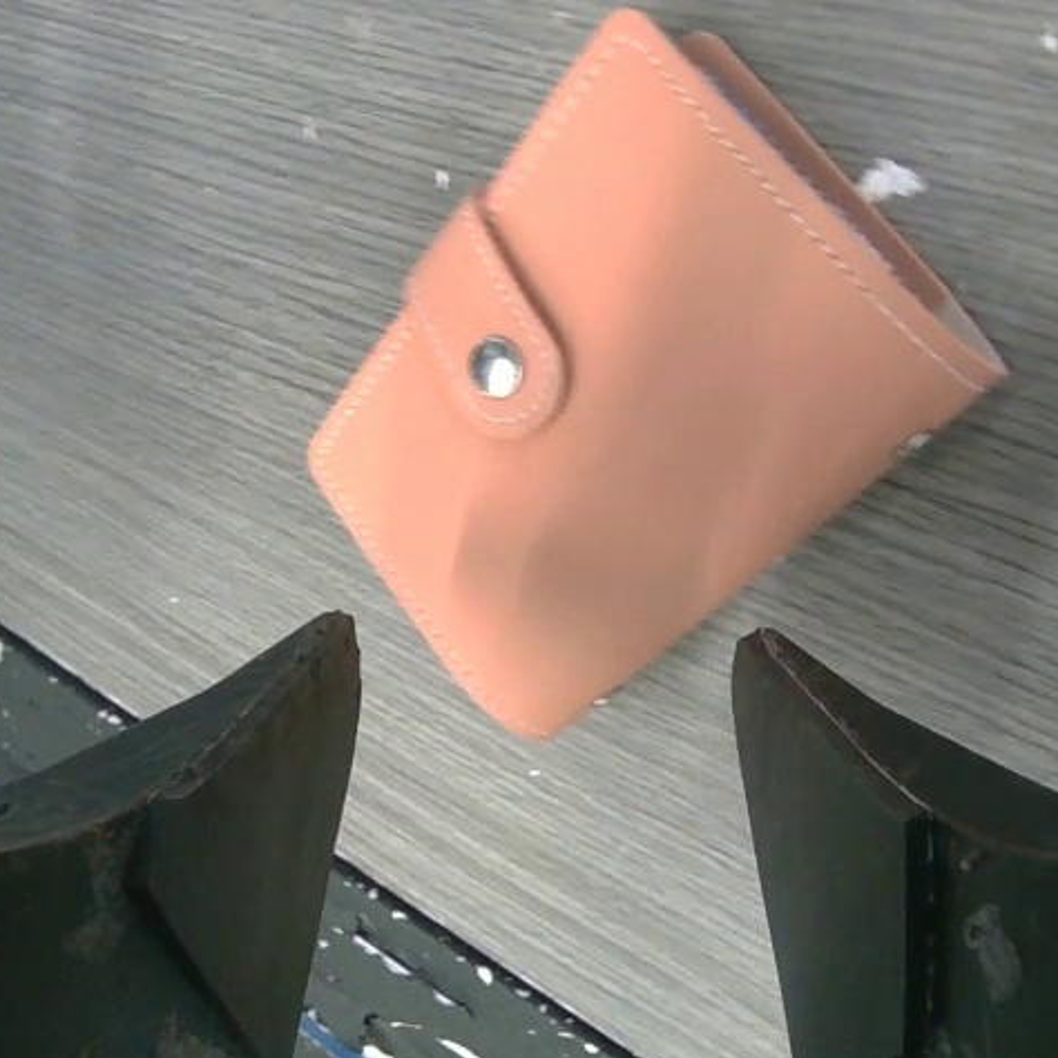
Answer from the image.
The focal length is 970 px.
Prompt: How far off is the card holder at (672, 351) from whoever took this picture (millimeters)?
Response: 146 millimeters

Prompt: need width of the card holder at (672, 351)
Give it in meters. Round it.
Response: 0.11 meters

